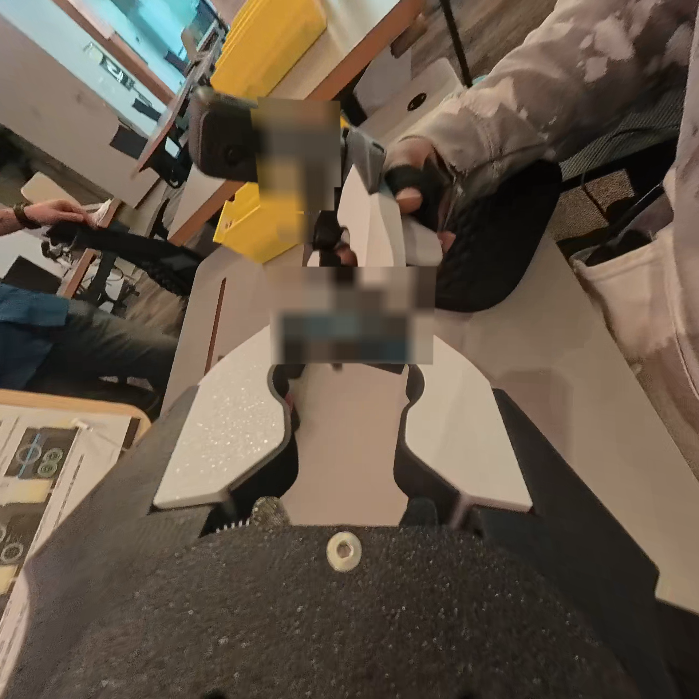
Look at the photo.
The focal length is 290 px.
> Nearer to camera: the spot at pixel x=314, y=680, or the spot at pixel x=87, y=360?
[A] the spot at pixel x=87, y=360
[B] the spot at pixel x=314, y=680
[B]
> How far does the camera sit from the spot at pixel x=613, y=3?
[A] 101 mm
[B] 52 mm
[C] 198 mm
[C]
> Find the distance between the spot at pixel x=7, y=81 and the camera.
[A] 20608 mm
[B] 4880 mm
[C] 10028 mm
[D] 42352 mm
[B]
